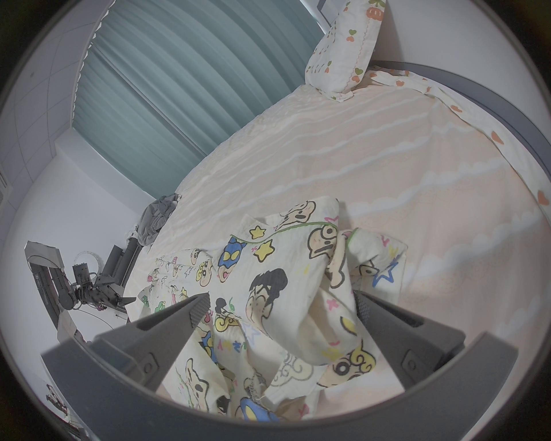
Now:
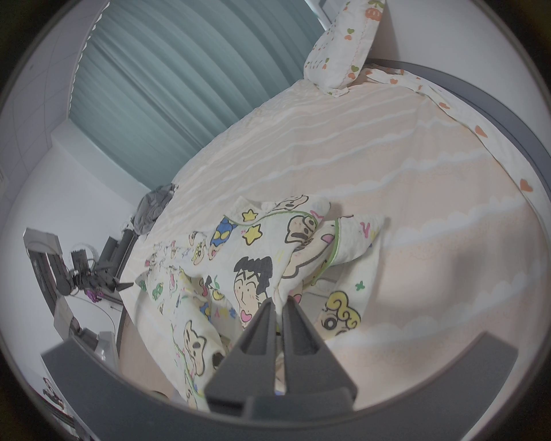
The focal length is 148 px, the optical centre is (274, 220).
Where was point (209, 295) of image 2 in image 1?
[211, 323]
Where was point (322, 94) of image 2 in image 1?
[325, 99]
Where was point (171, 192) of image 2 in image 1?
[175, 202]
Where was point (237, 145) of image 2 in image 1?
[239, 155]
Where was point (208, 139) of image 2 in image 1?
[211, 148]
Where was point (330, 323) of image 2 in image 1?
[342, 368]
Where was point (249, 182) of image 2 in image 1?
[252, 196]
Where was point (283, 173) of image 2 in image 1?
[288, 187]
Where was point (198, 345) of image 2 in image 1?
[200, 389]
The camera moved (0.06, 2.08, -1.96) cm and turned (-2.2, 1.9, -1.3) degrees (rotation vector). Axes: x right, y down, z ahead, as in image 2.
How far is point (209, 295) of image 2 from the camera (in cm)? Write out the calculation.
In image 1: (211, 323)
Lens distortion: too large to triangulate
Estimated depth ≈ 18.8 cm
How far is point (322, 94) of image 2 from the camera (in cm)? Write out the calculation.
In image 1: (325, 99)
Lens distortion: too large to triangulate
Estimated depth ≈ 39.1 cm
